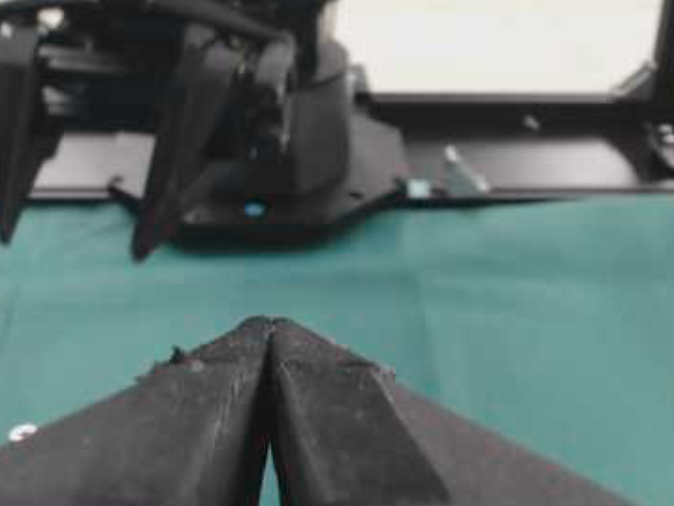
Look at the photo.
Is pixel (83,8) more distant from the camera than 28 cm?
Yes
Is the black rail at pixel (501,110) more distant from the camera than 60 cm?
Yes
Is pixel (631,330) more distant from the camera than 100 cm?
No
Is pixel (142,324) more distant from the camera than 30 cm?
Yes
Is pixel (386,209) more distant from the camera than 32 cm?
Yes
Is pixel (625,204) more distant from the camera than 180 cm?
No
